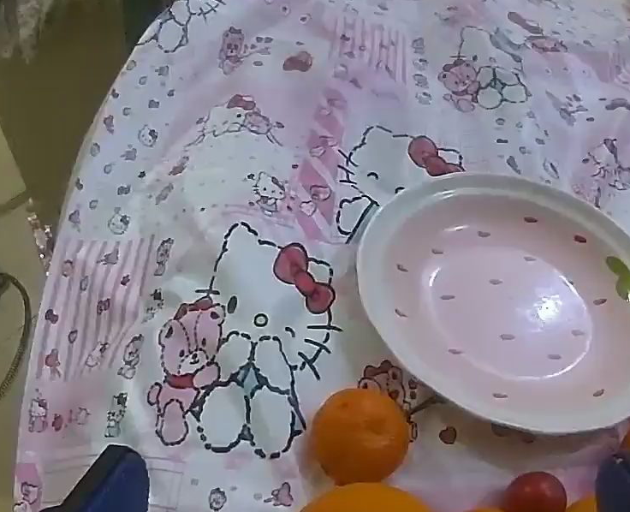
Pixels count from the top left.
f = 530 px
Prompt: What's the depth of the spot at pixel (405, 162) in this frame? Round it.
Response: 0.39 m from the camera.

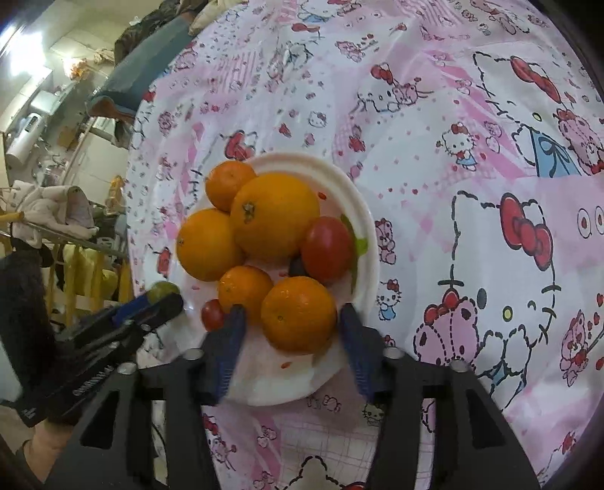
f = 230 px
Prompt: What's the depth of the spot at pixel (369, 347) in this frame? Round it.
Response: 0.08 m from the camera.

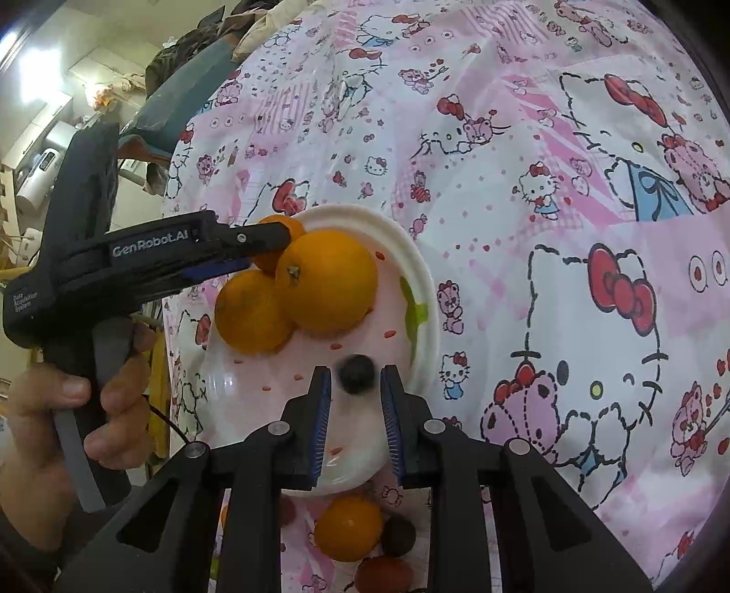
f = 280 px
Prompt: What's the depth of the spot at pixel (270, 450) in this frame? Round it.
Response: 0.07 m from the camera.

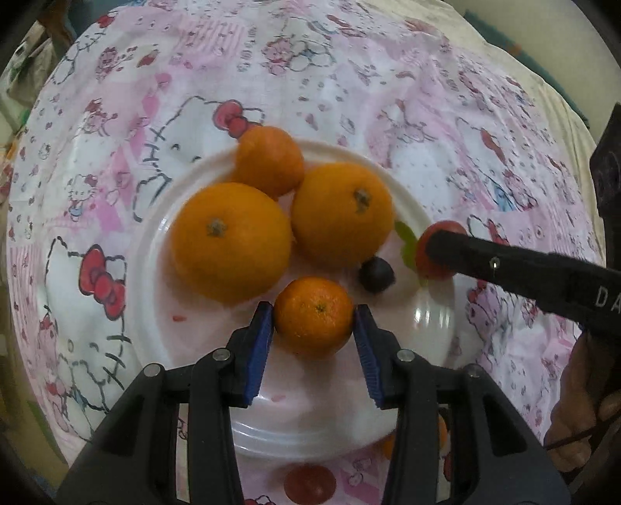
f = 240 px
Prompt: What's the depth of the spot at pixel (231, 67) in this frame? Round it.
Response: 0.19 m from the camera.

